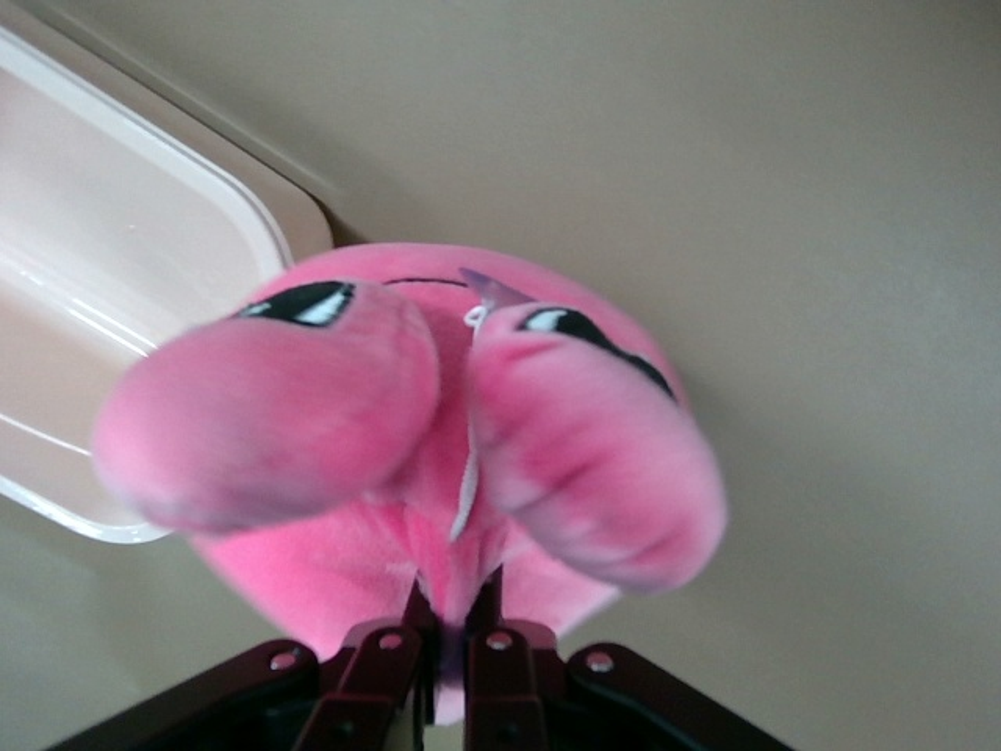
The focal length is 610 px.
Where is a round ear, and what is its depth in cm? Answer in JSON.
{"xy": [290, 406], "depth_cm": 9.4}
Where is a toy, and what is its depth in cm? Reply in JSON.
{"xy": [432, 413], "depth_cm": 12.0}
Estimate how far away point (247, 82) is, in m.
0.391
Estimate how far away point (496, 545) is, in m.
0.138
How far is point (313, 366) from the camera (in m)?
0.098
